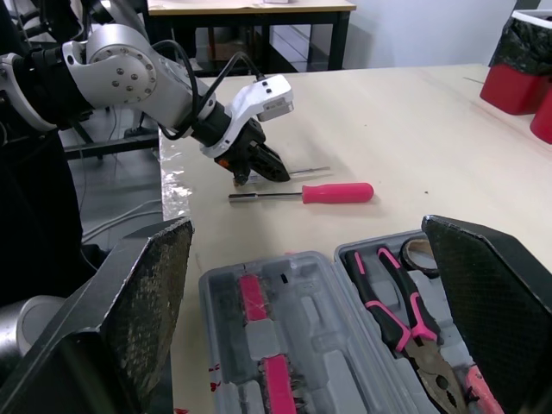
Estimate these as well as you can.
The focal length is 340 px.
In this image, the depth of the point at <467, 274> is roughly 3 in.
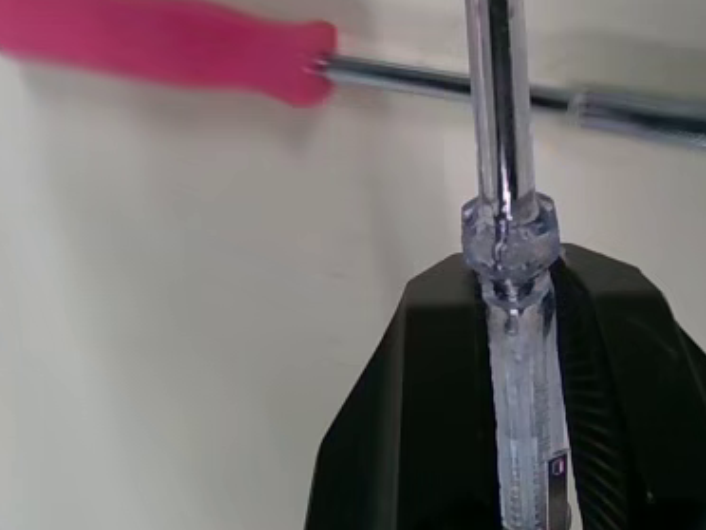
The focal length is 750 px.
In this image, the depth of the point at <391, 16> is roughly 6 in.
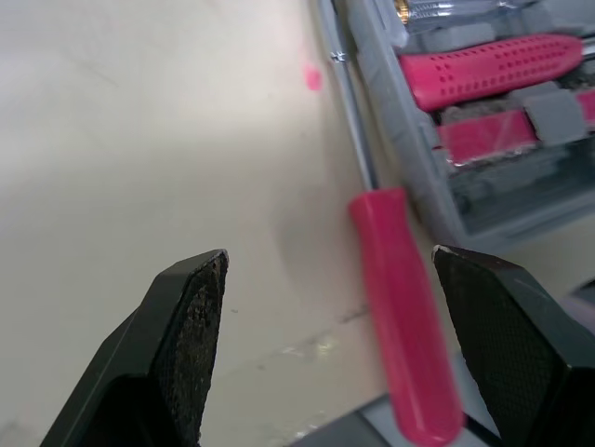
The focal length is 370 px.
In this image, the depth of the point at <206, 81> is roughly 5 in.
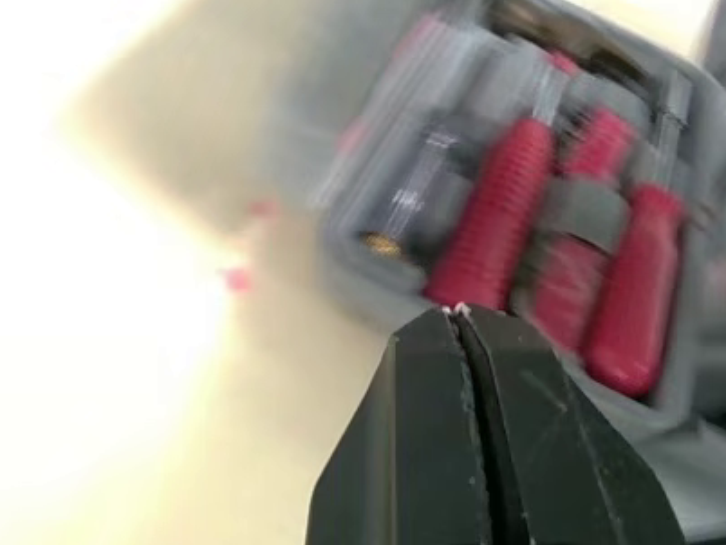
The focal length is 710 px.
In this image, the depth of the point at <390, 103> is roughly 10 in.
